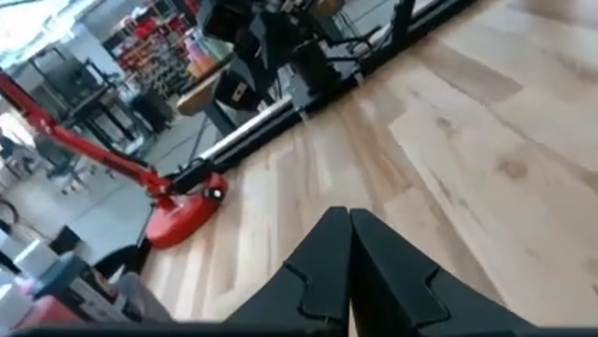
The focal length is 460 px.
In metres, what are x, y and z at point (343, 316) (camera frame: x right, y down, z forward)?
(0.006, 0.020, 0.062)

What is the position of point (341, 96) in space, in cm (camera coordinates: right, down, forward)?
(6.9, -11.6, 72.5)

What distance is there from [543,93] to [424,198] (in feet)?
0.492

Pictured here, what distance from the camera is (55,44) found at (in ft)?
13.761

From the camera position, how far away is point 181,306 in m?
0.515

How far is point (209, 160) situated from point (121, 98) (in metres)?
4.118

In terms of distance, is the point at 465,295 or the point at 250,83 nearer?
the point at 465,295

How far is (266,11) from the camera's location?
0.524 meters

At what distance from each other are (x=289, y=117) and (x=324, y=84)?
0.079m

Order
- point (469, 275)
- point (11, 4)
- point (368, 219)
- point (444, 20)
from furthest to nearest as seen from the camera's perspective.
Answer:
point (11, 4) > point (444, 20) > point (469, 275) > point (368, 219)

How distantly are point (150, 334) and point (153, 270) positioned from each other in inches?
25.52

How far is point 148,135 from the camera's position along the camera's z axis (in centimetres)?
462.9

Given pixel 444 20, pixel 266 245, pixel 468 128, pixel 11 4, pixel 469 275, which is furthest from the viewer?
pixel 11 4

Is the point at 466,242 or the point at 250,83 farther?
the point at 250,83

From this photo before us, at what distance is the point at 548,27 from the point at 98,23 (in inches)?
176.44

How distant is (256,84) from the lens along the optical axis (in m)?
0.529

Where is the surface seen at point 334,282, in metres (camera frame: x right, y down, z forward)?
(0.005, 0.017, 0.070)

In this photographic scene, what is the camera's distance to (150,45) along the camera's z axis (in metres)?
4.395

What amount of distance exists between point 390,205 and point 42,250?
317 mm

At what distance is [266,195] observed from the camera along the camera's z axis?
0.606 m

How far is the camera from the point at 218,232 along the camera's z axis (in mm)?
605

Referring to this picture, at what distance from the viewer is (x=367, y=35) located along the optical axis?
0.751 meters
